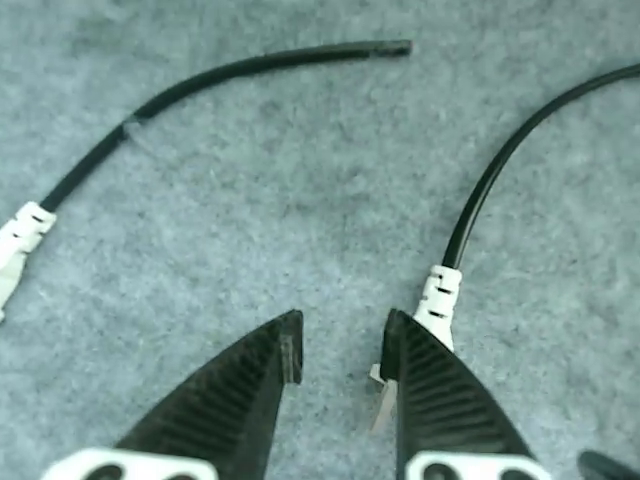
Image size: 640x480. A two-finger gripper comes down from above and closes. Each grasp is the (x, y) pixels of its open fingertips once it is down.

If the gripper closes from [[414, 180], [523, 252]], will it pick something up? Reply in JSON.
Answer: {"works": true}

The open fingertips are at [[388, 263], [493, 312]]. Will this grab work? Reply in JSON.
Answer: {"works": true}

